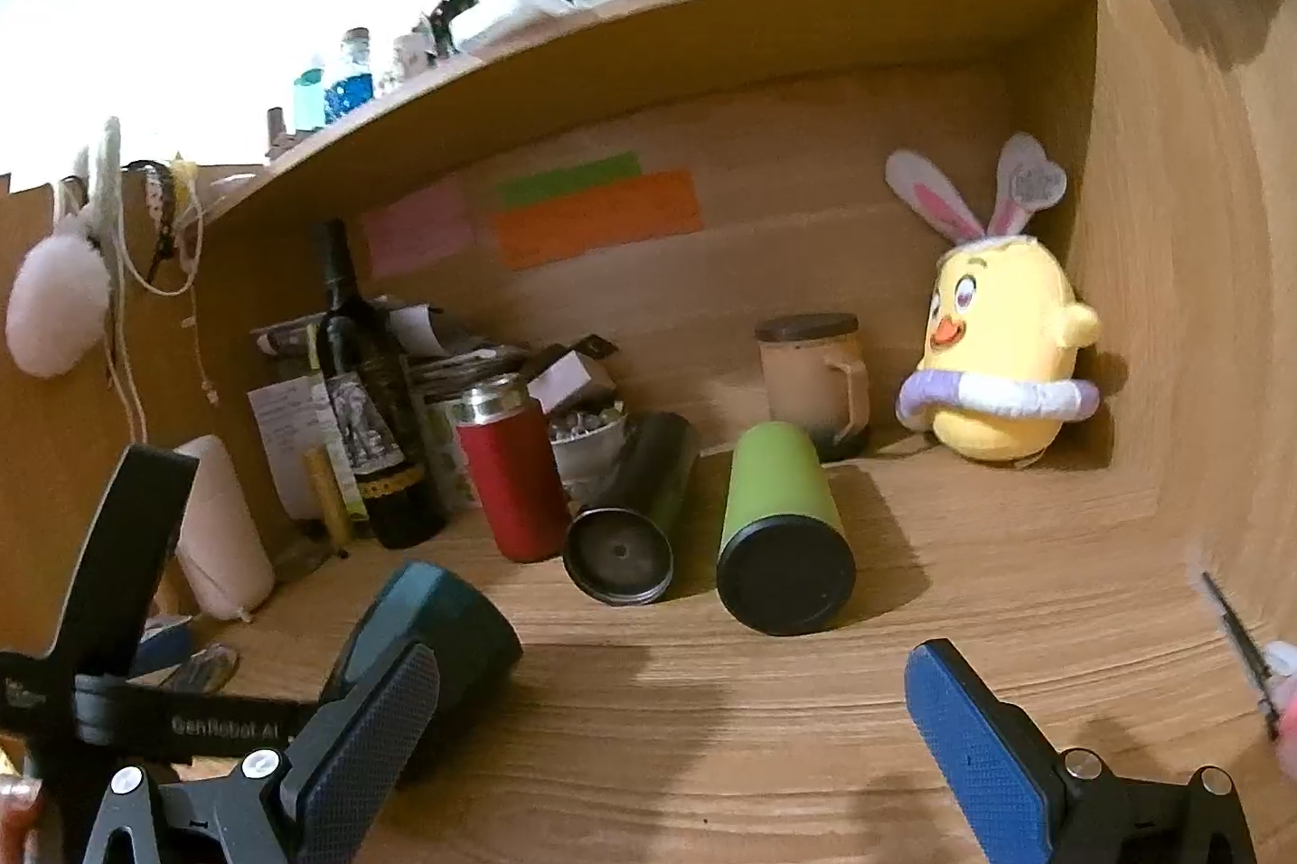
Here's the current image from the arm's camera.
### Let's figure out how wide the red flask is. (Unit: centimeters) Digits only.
6.1

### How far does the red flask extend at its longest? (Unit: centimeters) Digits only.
13.0

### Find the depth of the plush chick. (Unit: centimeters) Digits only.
32.7

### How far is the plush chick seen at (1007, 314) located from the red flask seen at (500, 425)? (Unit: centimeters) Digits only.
36.1

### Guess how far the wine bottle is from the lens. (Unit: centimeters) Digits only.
40.5

